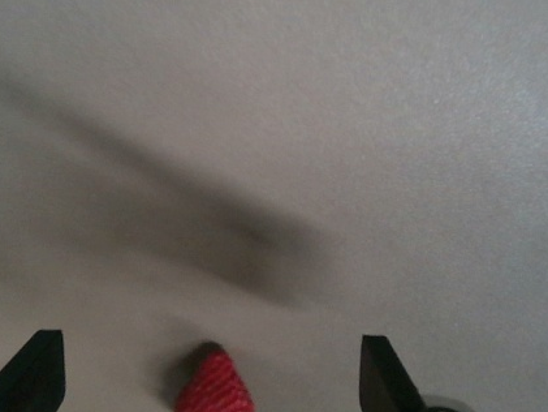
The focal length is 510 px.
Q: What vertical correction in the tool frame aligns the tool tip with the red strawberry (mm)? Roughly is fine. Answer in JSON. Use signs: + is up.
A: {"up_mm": -23}
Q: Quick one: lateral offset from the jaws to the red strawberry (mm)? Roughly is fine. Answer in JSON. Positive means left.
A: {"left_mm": 1}
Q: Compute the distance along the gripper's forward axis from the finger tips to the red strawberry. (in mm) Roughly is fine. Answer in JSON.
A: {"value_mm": 12}
